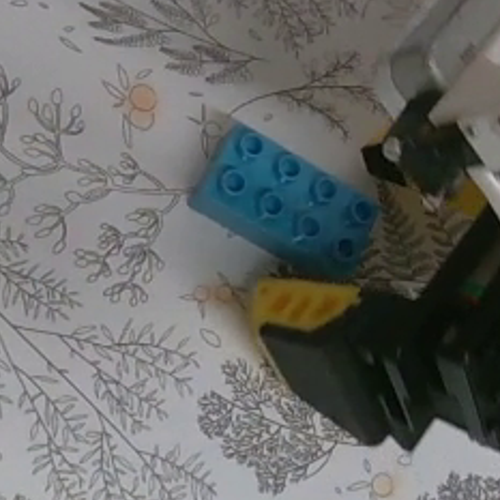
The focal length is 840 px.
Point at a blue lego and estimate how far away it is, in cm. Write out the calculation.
Location: (284, 196)
Edge pixels: (208, 161), (364, 250)
Size in the image = √((364 - 208)² + (250 - 161)²) = 180 px
Real size ≈ 6.6 cm
Depth = focal length × real size / size in the image = 840 × 6.6 / 180 = 30.8 cm
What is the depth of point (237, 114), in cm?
32.4
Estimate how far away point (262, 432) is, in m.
0.312
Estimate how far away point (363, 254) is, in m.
0.330
